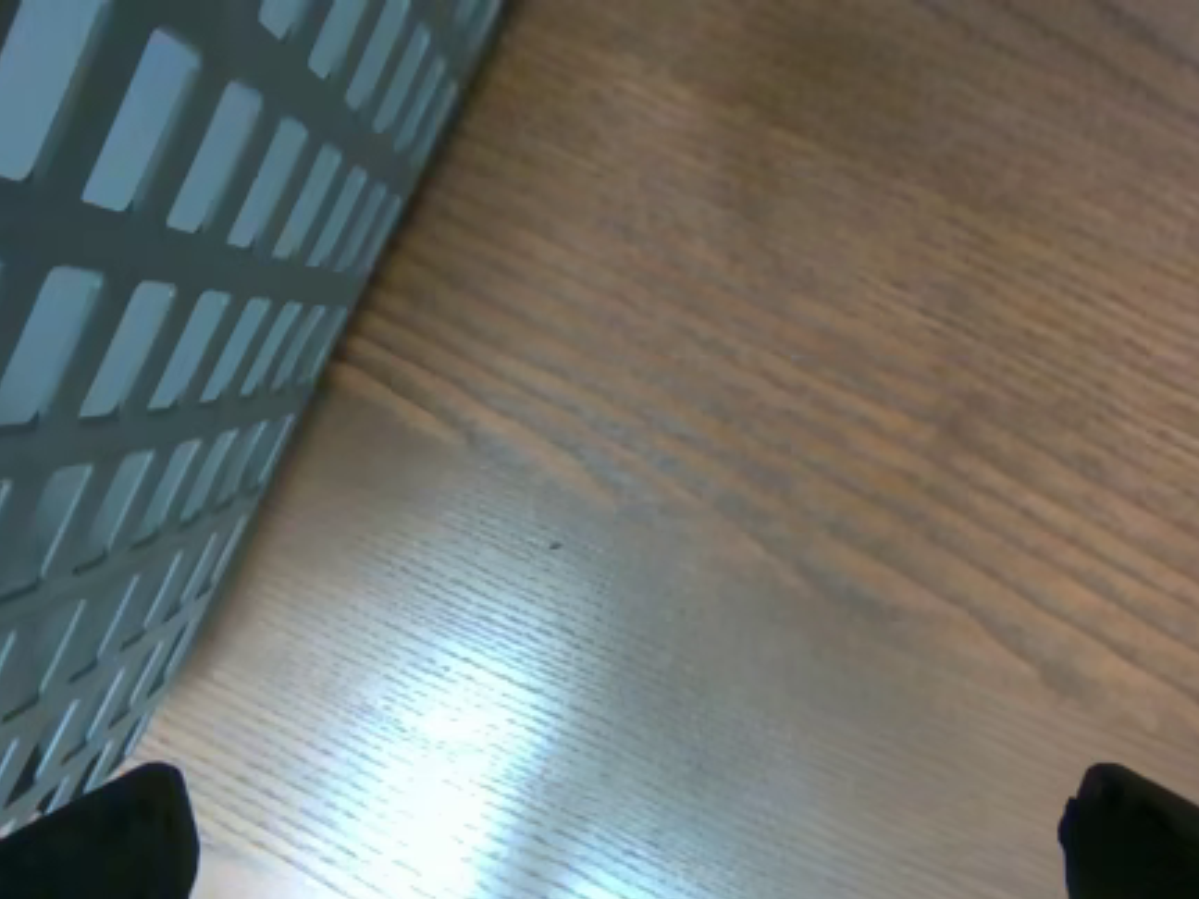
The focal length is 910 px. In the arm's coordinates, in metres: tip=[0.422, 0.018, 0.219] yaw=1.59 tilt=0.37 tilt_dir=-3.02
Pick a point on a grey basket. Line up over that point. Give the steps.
Grey basket: at (67, 192)
Going straight down, the gripper lands at: (642, 539)
Gap right in the image ≈ -0.079 m
Gap up in the image ≈ 0.074 m
Image right, in the arm's axes = (cos(yaw), sin(yaw)) = (cos(1.59), sin(1.59)) = (-0.019, 1.000)
Image up, in the arm's axes = (-sin(yaw), cos(yaw)) = (-1.000, -0.019)
Move = gap right × image right + gap up × image up = -0.079 × (-0.019, 1.000) + 0.074 × (-1.000, -0.019) = (-0.072, -0.080) m
Target = tip + move = (0.422, 0.018) + (-0.072, -0.080) = (0.350, -0.062) m
Distance to move = √((-0.072)² + (-0.080)²) = 0.108 m
Lined up before moving (within 0.02 m)? 0.108 ≥ 0.02, so no
